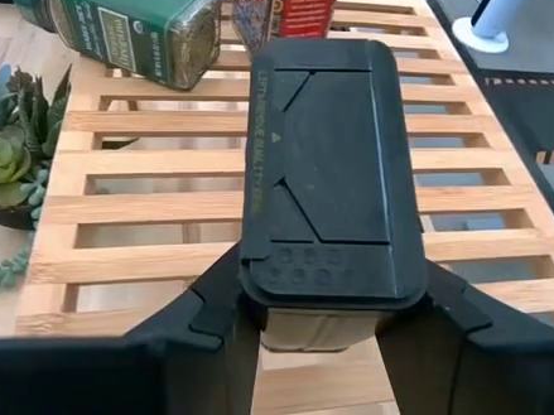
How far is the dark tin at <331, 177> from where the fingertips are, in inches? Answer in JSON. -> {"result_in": 1.6}
